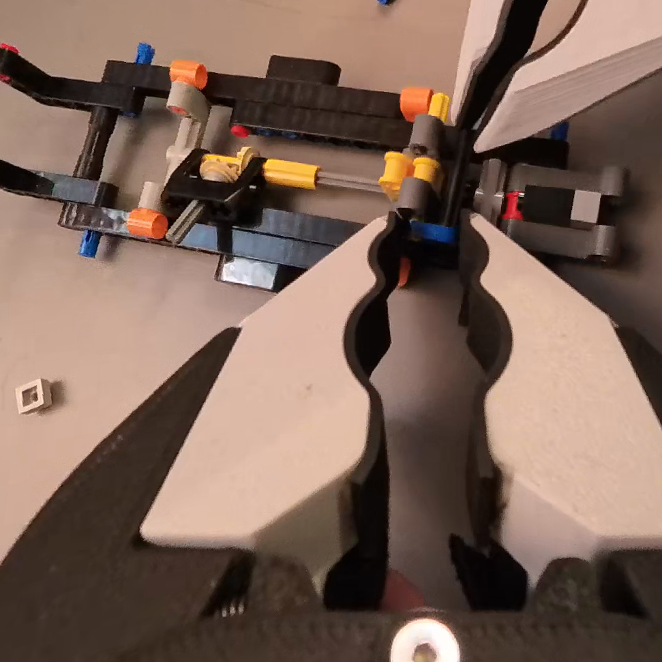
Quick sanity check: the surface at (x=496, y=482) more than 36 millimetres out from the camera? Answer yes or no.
yes
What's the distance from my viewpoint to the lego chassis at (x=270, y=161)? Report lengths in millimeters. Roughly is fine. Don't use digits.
one hundred sixty-five millimetres
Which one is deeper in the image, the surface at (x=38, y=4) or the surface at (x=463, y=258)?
the surface at (x=38, y=4)
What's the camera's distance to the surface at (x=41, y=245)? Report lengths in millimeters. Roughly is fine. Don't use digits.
two hundred millimetres
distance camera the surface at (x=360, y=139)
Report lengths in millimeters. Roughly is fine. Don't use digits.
one hundred fifty-eight millimetres
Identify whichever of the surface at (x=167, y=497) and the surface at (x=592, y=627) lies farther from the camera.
the surface at (x=167, y=497)
